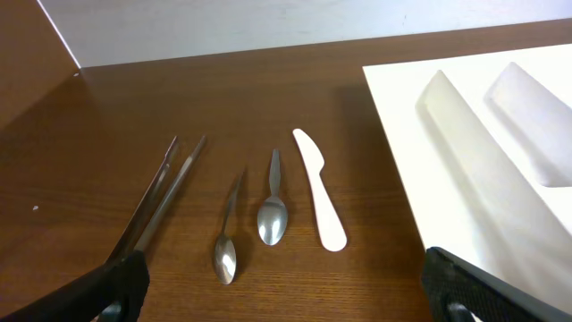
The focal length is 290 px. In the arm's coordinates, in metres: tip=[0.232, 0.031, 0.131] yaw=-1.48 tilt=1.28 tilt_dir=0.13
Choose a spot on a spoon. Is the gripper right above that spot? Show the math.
Spoon: pixel (273, 213)
Where the gripper would land: below the image
Error right in the image ≈ -0.029 m
Error up in the image ≈ 0.119 m
Image right, in the arm's axes = (cos(yaw), sin(yaw)) = (cos(-1.48), sin(-1.48)) = (0.091, -0.996)
Image up, in the arm's axes = (-sin(yaw), cos(yaw)) = (0.996, 0.091)
Move = error right × image right + error up × image up = -0.029 × (0.091, -0.996) + 0.119 × (0.996, 0.091) = (0.116, 0.040) m
Target = tip + move = (0.232, 0.031) + (0.116, 0.040) = (0.348, 0.071) m
Distance to move = √(0.116² + 0.040²) = 0.123 m
Lined up (within 0.02 m)? 0.123 ≥ 0.02, so no
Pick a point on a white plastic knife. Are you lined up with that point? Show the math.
White plastic knife: pixel (331, 229)
Where the gripper would land: below the image
Error right in the image ≈ 0.024 m
Error up in the image ≈ 0.105 m
Image right, in the arm's axes = (cos(yaw), sin(yaw)) = (cos(-1.48), sin(-1.48)) = (0.091, -0.996)
Image up, in the arm's axes = (-sin(yaw), cos(yaw)) = (0.996, 0.091)
Move = error right × image right + error up × image up = 0.024 × (0.091, -0.996) + 0.105 × (0.996, 0.091) = (0.107, -0.014) m
Target = tip + move = (0.232, 0.031) + (0.107, -0.014) = (0.339, 0.017) m
Distance to move = √(0.107² + (-0.014)²) = 0.108 m
Lined up (within 0.02 m)? 0.108 ≥ 0.02, so no
